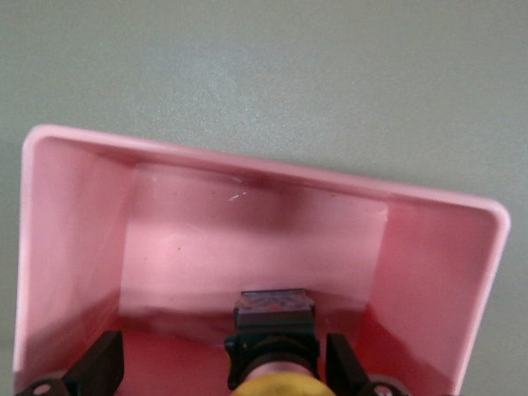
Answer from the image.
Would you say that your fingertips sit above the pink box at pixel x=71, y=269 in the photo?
No.
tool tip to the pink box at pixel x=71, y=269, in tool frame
Relative to the jaws and in their own frame, the pink box at pixel x=71, y=269 is 5.5 cm to the left, 4.5 cm up and 3.4 cm back.
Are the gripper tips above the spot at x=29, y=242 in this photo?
No.
